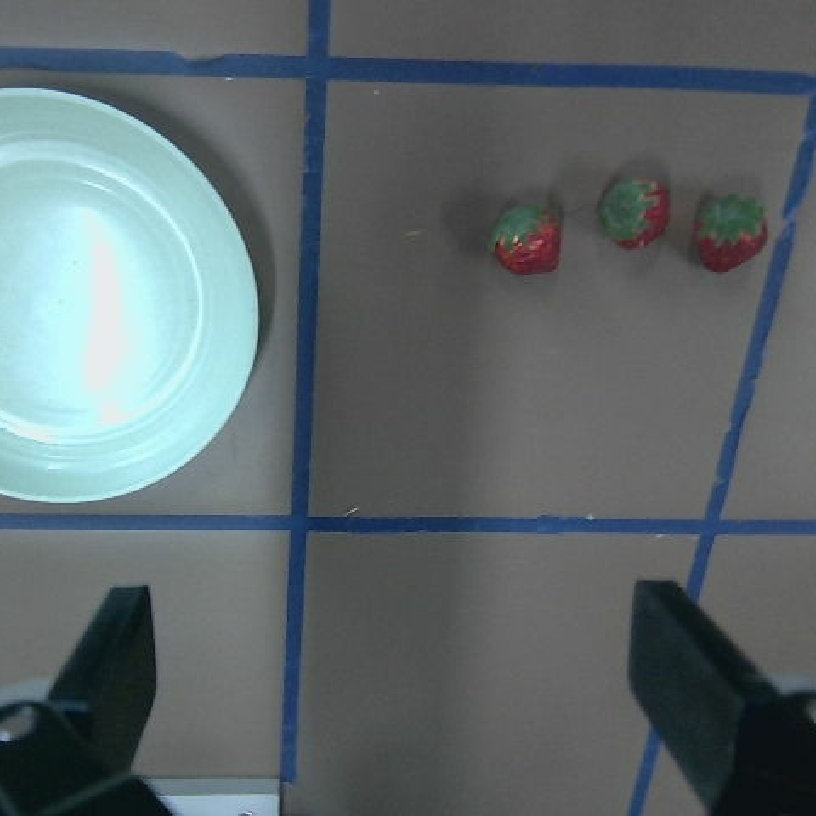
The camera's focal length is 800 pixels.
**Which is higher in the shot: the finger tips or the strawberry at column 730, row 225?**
the strawberry at column 730, row 225

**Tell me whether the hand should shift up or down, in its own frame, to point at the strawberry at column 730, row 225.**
up

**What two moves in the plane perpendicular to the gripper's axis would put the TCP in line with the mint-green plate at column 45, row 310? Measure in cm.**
left: 15.8 centimeters, up: 3.6 centimeters

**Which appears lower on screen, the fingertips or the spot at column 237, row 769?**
the spot at column 237, row 769

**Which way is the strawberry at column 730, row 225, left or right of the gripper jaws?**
right

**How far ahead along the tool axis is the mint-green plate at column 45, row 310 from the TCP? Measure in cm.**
approx. 24.0 centimeters

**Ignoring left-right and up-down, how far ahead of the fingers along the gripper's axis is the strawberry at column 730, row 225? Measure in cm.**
approx. 23.4 centimeters

